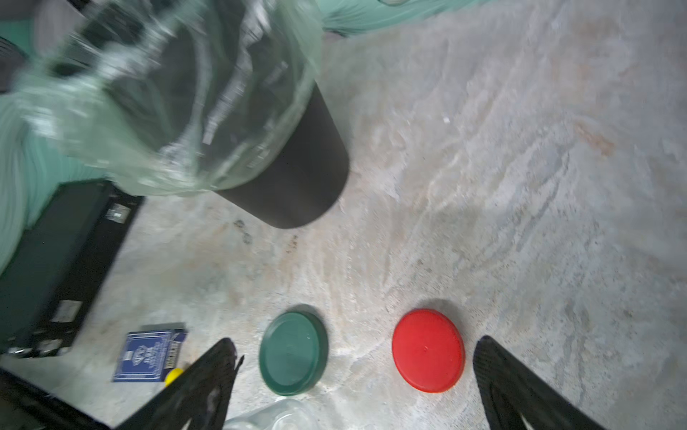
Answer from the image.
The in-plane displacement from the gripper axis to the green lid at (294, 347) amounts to 6.5 cm left and 16.6 cm down.
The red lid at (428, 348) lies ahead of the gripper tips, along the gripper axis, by 9.0 cm.
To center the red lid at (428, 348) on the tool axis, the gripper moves 7.3 cm right and 12.3 cm down.
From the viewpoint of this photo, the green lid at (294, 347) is 27.8 cm away.
